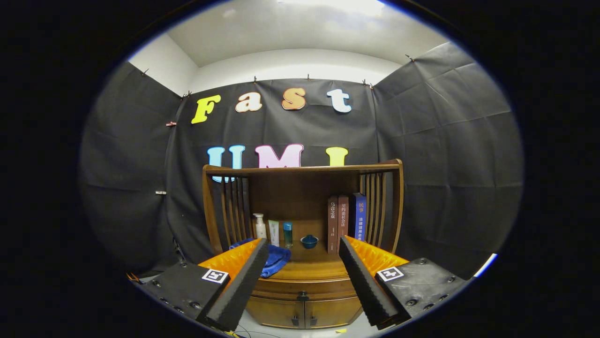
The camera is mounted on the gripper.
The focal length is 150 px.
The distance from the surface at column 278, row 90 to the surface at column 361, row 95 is 28.7 in.
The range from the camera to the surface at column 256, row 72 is 45.5 in.
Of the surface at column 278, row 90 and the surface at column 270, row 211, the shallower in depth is the surface at column 270, row 211.
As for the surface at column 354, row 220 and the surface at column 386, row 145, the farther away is the surface at column 386, row 145.
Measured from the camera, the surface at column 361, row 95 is 44.4 in away.
